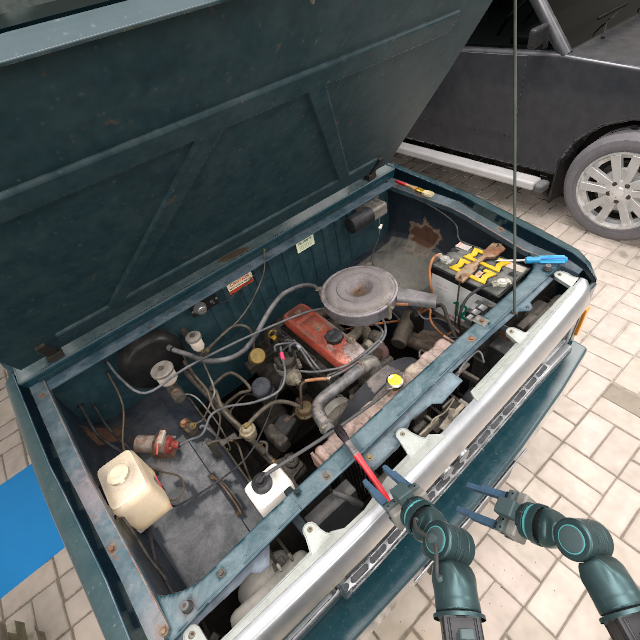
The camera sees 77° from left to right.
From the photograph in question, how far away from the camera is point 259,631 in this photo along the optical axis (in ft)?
2.538

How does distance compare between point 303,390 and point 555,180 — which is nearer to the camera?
point 303,390

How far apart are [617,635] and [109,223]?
1129 millimetres

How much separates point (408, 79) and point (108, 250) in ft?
3.175

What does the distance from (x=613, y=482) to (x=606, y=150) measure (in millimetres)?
1918

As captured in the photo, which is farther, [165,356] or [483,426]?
[165,356]

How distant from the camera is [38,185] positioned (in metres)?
0.635

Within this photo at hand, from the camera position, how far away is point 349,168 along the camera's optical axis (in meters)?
1.520

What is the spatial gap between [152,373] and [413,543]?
92.2cm

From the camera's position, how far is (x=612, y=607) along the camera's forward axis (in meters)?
0.570

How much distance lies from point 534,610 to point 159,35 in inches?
75.55

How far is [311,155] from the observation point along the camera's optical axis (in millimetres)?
1207

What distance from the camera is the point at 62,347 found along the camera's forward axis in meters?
1.284

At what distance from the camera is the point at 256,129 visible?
906 mm

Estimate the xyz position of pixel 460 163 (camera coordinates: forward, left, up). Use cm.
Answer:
(317.5, -111.6, 124.3)

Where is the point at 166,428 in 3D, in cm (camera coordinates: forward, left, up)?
(135.0, 51.8, -36.6)

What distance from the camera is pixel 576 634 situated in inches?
52.90

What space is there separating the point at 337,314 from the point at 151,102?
887 millimetres

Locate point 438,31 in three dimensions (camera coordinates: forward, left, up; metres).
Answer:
(1.027, -0.304, 0.741)

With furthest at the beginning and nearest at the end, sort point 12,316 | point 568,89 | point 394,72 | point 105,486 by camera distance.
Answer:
point 568,89
point 394,72
point 105,486
point 12,316

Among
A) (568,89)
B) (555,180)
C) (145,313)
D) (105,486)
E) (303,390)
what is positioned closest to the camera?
(105,486)

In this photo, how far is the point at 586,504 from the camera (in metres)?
1.610

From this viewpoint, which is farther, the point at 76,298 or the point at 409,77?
the point at 409,77
